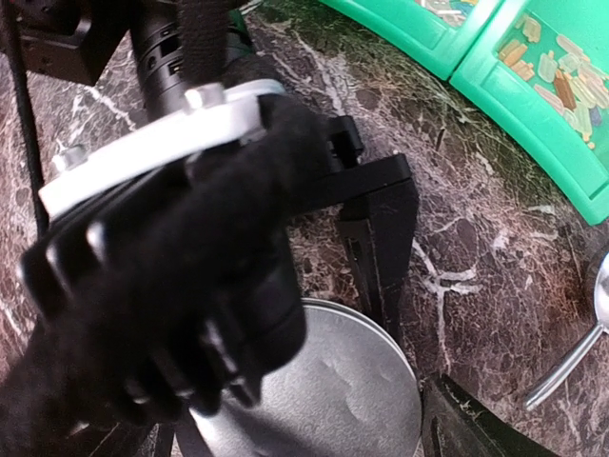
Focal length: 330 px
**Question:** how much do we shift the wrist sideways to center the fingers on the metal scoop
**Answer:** right 14.1cm

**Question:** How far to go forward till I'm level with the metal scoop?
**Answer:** 1.7cm

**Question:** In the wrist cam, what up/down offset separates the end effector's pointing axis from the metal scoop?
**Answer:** down 4.0cm

